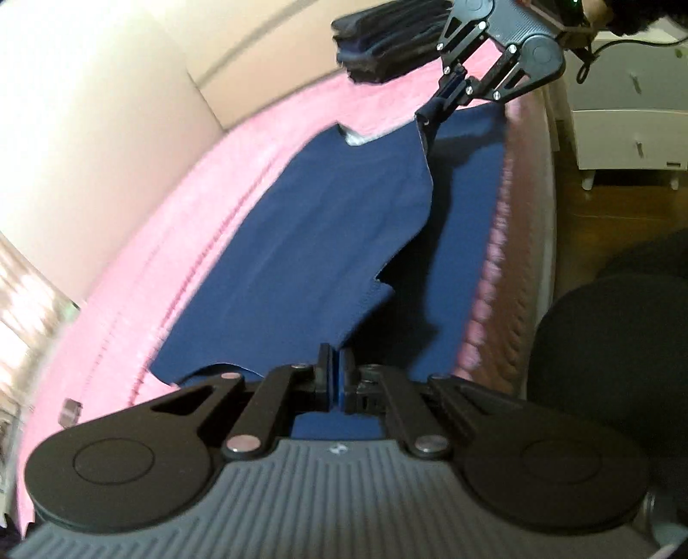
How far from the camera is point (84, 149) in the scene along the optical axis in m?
1.019

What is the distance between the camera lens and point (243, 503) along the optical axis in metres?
0.045

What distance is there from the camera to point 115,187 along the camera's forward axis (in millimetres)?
1183

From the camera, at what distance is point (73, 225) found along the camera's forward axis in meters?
1.043

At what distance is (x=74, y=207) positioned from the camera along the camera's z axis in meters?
1.036

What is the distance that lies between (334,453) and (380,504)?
1.6 centimetres

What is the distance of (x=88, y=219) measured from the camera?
3.607ft

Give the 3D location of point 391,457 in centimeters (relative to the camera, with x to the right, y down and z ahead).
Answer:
(1.0, 3.7, 5.9)

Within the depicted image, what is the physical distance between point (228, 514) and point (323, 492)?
1.8 cm

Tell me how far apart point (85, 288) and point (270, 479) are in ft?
5.237

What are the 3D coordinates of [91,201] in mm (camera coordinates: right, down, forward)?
(-1168, -366, 1102)

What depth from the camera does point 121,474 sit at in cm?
4.4

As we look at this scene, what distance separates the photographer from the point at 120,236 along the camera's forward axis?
4.068 ft

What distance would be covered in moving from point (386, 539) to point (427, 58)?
851 millimetres

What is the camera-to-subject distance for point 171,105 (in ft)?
4.314

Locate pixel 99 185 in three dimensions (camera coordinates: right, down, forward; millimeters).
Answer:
(-1139, -441, 1119)

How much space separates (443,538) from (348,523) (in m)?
0.017
